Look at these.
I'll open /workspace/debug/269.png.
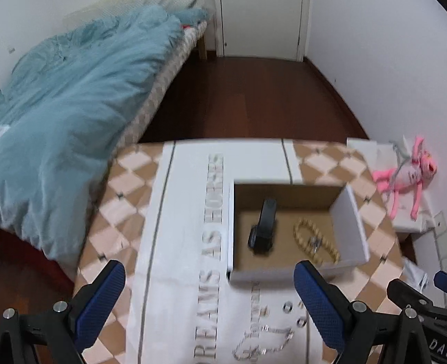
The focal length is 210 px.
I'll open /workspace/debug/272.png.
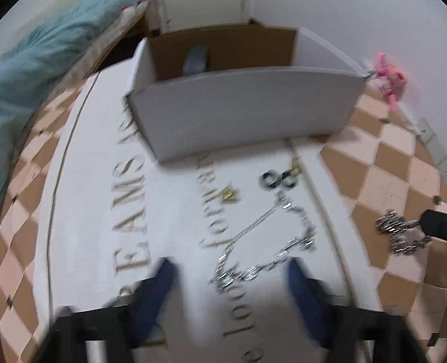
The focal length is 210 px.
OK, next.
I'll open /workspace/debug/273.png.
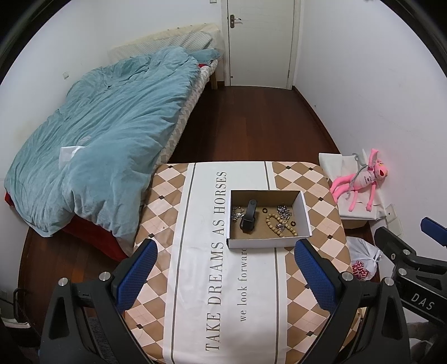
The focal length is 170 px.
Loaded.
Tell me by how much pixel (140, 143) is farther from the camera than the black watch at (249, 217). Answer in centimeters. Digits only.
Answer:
7
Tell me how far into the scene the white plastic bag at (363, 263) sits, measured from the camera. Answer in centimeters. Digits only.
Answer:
54
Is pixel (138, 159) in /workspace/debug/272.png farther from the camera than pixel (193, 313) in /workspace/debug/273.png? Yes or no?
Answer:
no
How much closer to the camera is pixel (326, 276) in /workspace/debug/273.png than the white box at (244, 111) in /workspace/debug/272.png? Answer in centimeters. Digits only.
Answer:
7
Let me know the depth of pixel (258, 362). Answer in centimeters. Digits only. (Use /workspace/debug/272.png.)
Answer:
8
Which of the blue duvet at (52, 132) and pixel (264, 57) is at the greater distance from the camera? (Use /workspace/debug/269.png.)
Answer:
pixel (264, 57)
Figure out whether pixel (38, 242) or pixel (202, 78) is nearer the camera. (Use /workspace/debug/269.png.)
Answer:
pixel (38, 242)
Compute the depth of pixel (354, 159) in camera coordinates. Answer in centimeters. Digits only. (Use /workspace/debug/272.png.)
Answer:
16
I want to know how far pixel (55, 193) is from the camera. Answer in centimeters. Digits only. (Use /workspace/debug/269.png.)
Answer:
25
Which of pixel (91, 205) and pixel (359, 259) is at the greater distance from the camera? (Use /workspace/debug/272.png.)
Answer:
pixel (91, 205)
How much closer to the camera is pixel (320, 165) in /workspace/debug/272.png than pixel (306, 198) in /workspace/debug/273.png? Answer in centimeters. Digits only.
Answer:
30
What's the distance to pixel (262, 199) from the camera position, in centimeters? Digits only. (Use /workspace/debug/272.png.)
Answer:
14
